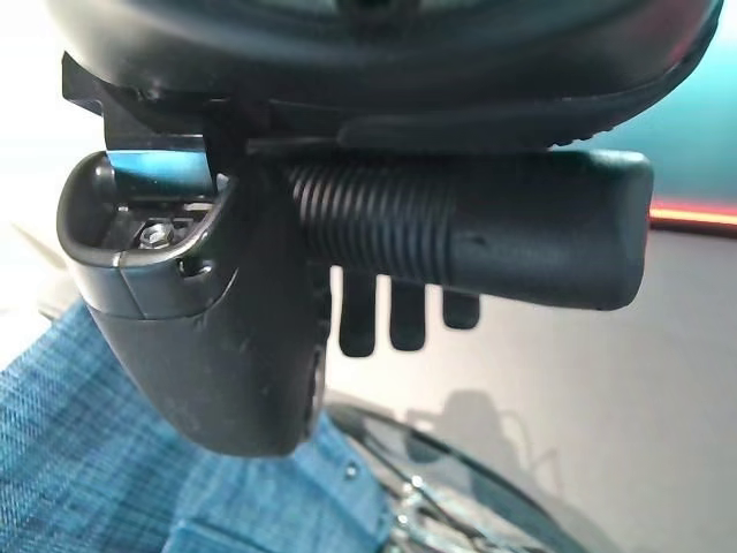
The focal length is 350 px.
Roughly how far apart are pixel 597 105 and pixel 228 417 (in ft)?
0.300

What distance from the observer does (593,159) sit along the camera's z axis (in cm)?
6.7

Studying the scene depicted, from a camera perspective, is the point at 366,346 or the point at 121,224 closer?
the point at 121,224

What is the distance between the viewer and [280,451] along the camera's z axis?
88 millimetres

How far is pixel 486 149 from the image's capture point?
66mm

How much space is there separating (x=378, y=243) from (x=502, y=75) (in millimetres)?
38

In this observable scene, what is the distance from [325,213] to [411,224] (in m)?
0.020

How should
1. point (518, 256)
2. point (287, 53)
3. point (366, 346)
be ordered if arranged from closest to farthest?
1. point (287, 53)
2. point (518, 256)
3. point (366, 346)

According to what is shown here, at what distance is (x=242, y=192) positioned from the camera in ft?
0.210

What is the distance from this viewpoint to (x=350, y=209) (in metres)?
0.077

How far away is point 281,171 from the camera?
78 mm

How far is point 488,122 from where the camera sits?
59mm

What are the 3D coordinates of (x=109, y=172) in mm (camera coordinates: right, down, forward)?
(-48, -21, 64)

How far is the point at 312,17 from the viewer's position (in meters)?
0.046

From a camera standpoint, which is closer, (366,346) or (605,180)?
(605,180)

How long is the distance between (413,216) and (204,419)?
64mm

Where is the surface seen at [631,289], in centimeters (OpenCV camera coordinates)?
(5.1, 0.0, 6.7)

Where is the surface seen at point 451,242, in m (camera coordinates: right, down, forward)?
(0.017, -0.009, 0.071)

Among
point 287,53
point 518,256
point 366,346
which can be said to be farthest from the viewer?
point 366,346

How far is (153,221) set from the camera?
0.062 meters

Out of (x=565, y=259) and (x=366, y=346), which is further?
(x=366, y=346)

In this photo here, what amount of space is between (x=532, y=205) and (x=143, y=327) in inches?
3.00

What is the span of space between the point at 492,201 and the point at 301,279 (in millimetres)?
45
